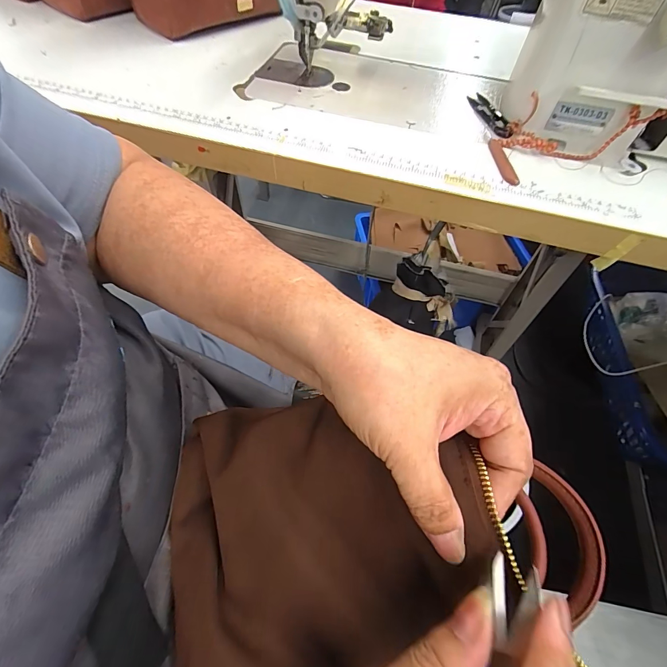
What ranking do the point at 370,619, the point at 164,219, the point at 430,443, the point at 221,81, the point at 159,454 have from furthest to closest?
the point at 221,81 → the point at 159,454 → the point at 164,219 → the point at 370,619 → the point at 430,443

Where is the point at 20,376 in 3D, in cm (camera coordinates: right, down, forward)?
(-11.5, 1.6, 13.2)

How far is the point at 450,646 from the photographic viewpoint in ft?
0.45

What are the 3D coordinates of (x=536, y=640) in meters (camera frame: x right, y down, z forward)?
(0.072, 0.110, 0.128)

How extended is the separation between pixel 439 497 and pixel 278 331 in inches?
4.15

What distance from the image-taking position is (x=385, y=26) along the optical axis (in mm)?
448

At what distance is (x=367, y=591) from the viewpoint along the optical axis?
0.19 metres

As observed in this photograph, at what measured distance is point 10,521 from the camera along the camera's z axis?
135 millimetres

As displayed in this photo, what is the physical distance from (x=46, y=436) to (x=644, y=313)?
0.91m

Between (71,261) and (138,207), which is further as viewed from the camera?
(138,207)

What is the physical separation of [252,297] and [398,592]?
0.17 m

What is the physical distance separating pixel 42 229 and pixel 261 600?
22.8 centimetres

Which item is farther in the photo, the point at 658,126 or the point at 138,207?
the point at 658,126

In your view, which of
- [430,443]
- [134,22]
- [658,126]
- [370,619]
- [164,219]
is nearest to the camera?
[430,443]

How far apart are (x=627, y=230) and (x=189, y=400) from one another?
1.429 ft

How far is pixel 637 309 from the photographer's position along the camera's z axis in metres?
0.72

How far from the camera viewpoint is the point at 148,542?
0.23 m

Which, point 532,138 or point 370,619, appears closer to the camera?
point 370,619

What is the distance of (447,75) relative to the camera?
50.2 cm

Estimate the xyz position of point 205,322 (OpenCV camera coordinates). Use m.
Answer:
(-0.080, -0.007, 0.224)

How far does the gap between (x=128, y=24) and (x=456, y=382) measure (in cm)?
70.9

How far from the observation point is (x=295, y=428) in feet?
0.75

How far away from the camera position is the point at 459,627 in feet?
0.46
